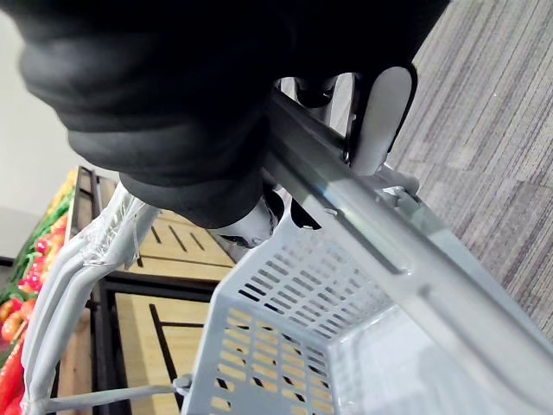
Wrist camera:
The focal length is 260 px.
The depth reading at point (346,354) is 33.0 centimeters.
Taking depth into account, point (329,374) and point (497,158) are 61.9 centimeters apart.
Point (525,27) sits 61.9 centimeters from the camera.
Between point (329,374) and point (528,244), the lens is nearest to point (329,374).
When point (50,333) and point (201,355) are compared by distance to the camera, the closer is point (50,333).
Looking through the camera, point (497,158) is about 59.9 centimeters away.
